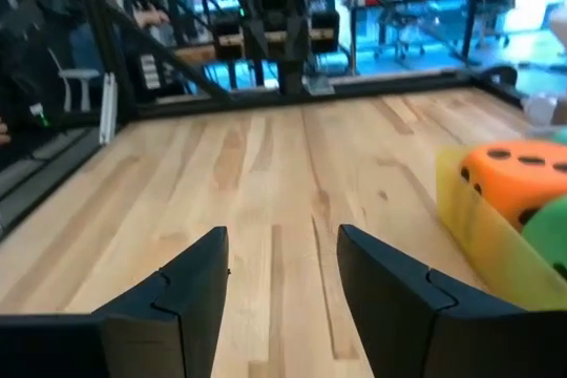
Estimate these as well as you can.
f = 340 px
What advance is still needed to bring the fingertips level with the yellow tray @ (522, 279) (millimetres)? approx. 84 mm
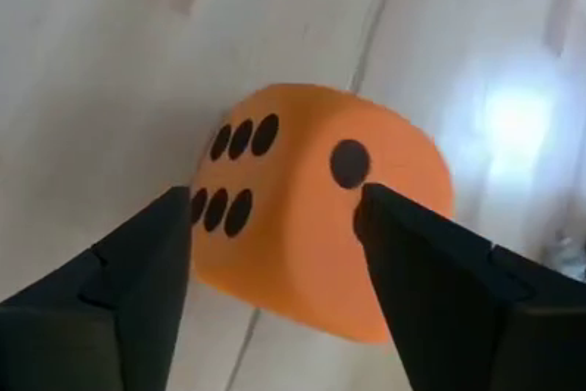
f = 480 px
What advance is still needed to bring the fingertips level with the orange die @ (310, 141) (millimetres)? approx. 50 mm
